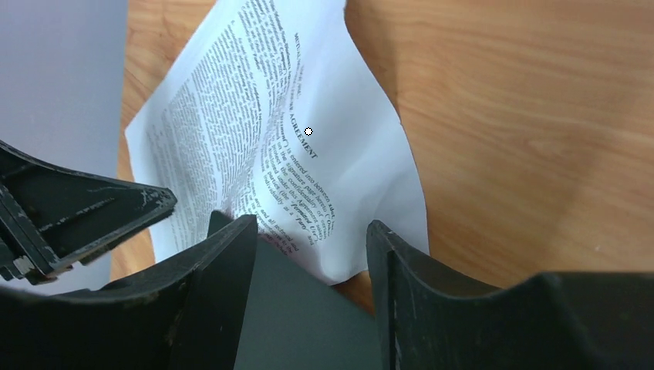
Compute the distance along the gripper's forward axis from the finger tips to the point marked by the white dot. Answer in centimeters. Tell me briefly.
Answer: 4.3 cm forward.
